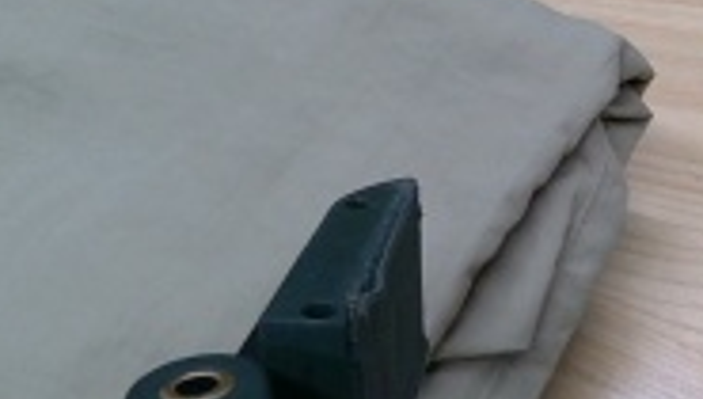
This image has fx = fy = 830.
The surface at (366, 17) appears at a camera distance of 0.195 meters.
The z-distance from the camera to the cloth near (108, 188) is 0.202 meters.
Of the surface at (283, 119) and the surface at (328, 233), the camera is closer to the surface at (328, 233).
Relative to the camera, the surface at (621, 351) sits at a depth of 0.186 meters.
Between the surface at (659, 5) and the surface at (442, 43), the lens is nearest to the surface at (442, 43).
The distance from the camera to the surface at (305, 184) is 0.182 meters.
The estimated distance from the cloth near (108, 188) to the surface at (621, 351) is 0.124 meters.
